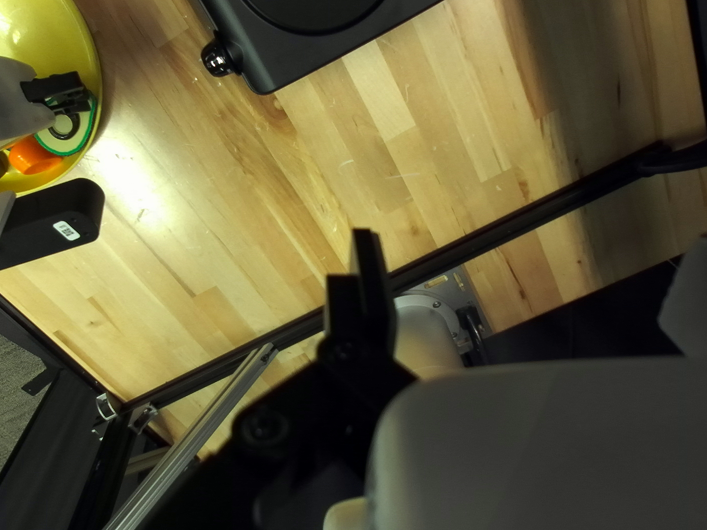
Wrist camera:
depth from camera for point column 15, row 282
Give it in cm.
57.0 cm.

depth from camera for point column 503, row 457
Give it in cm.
6.8 cm.

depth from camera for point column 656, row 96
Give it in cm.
54.8 cm.

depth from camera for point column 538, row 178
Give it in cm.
58.2 cm.

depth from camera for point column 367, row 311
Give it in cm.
11.0 cm.

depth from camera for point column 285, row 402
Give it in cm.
9.7 cm.

